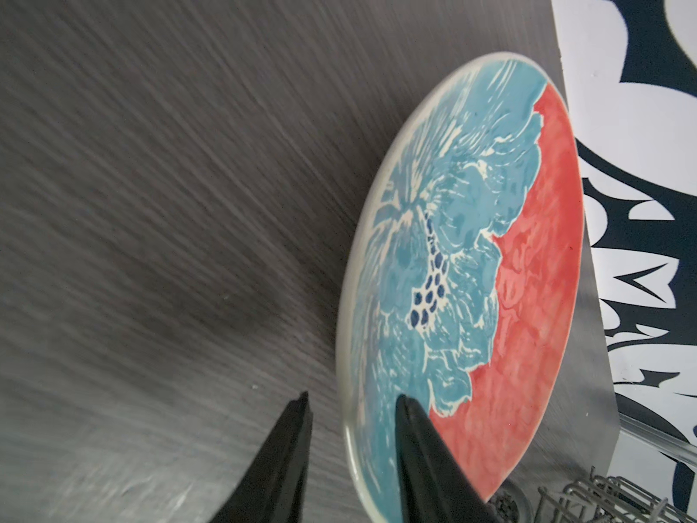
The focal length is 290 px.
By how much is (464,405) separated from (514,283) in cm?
8.3

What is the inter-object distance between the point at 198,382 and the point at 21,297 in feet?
0.168

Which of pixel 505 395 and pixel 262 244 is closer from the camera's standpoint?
pixel 262 244

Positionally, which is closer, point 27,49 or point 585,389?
point 27,49

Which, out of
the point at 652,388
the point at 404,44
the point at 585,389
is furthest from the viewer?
the point at 652,388

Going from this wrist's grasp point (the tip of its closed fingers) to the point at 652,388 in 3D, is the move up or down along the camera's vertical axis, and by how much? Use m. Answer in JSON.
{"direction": "down", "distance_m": 0.191}

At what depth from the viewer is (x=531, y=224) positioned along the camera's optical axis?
193 millimetres

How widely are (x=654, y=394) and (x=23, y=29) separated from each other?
0.940 m

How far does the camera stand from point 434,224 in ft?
0.478

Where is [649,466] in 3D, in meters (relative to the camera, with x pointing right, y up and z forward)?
(0.714, -0.456, 0.708)

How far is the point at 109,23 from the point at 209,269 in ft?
0.216

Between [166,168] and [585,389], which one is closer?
[166,168]

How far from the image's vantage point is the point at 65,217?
0.074m

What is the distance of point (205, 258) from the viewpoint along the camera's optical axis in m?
0.096

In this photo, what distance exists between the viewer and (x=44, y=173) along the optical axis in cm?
7.1

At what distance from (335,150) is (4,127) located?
0.091 meters

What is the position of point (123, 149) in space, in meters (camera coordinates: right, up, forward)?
(-0.061, 0.029, 0.079)

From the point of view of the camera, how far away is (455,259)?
0.551 ft

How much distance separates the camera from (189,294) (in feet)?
0.311

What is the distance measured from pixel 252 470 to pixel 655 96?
364mm

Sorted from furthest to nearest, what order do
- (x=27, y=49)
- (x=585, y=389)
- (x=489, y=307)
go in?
(x=585, y=389)
(x=489, y=307)
(x=27, y=49)

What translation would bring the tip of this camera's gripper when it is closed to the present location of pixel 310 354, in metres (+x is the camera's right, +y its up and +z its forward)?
(-0.016, 0.010, 0.031)

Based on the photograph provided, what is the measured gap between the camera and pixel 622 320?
1.555 ft

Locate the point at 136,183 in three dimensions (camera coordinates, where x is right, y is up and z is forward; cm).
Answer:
(-6.0, 2.1, 8.2)

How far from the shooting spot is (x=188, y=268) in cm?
9.3

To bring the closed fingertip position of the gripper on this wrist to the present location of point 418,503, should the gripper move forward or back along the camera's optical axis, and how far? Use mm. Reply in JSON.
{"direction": "back", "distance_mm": 34}

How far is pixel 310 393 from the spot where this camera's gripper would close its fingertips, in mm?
40
